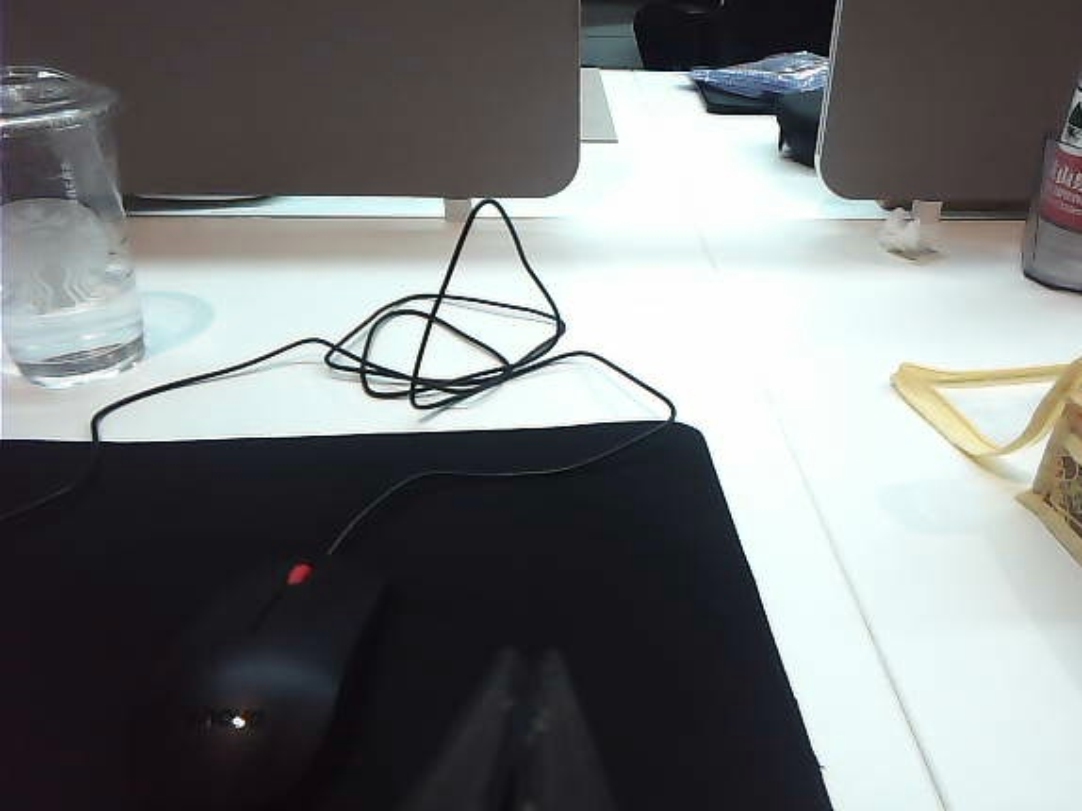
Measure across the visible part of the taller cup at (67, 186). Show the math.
True size ≈ 16.3 cm
Opposite edges: (64, 74), (74, 383)
Size in the image = √((74 - 64)² + (383 - 74)²) = 309 px
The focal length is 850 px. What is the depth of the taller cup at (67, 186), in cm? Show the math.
Depth = focal length · true size / size in the image = 850 · 16.3 / 309 = 44.8 cm
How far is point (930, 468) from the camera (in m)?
0.42
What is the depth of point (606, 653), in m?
0.30
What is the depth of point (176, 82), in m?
0.65
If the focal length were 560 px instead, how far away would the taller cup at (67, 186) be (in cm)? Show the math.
Depth = focal length · true size / size in the image = 560 · 16.3 / 309 = 29.5 cm
